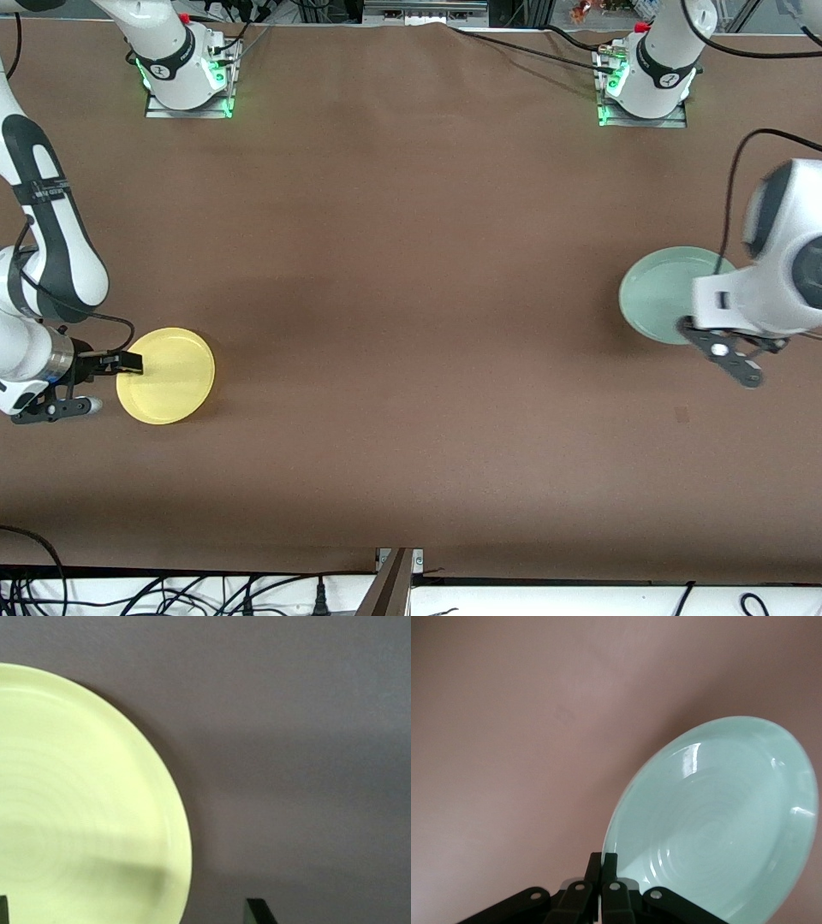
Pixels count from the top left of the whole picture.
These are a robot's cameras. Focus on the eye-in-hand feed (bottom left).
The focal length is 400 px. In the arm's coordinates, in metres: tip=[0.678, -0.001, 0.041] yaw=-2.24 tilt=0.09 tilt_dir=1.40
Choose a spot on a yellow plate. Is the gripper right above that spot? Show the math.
Yellow plate: at (5, 831)
Spot straight below the gripper: (141, 864)
Offset right in the picture ≈ -0.072 m
Offset up in the picture ≈ 0.017 m
Picture right, in the arm's axes = (cos(yaw), sin(yaw)) = (cos(-2.24), sin(-2.24)) = (-0.620, -0.784)
Picture up, in the arm's axes = (-sin(yaw), cos(yaw)) = (0.784, -0.620)
Move = offset right × picture right + offset up × picture up = -0.072 × (-0.620, -0.784) + 0.017 × (0.784, -0.620) = (0.058, 0.046) m
Target = tip + move = (0.678, -0.001) + (0.058, 0.046) = (0.736, 0.045) m
Distance to move = √(0.058² + 0.046²) = 0.074 m
Lined up (within 0.02 m)? 0.074 ≥ 0.02, so no
